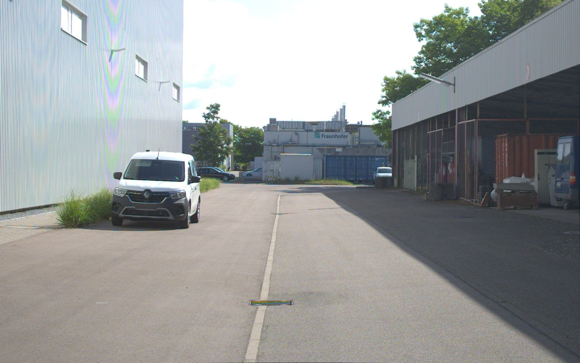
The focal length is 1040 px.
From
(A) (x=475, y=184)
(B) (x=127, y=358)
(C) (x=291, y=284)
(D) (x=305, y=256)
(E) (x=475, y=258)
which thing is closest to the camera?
(B) (x=127, y=358)

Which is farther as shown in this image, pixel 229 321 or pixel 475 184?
pixel 475 184

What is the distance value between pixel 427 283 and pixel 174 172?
1362 cm

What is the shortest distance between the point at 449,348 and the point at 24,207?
20173 mm

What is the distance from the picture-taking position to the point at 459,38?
7514 cm

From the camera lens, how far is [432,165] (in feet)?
188

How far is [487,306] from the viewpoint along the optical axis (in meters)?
11.2

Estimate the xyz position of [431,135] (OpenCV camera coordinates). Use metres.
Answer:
(7.97, -2.30, 57.44)

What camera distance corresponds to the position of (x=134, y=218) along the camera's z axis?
24.2 meters

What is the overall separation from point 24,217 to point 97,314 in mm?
15851

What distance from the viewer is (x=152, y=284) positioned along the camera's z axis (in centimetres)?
1343

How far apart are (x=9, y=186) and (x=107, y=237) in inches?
254

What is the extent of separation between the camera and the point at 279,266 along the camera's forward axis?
16467 millimetres

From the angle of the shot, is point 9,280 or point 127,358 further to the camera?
point 9,280

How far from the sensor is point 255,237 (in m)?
22.3

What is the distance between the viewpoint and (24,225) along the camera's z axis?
76.0ft

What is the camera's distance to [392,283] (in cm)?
1363

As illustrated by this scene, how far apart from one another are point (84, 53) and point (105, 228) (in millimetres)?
12973

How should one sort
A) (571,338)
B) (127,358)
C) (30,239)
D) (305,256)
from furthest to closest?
(30,239) > (305,256) > (571,338) > (127,358)

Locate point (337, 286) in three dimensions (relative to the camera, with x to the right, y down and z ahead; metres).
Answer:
(0.65, 1.40, 13.51)

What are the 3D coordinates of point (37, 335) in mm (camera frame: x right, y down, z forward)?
(-2216, 1386, 9167)

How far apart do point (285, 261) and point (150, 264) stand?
2445 mm

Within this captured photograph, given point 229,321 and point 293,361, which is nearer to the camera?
point 293,361
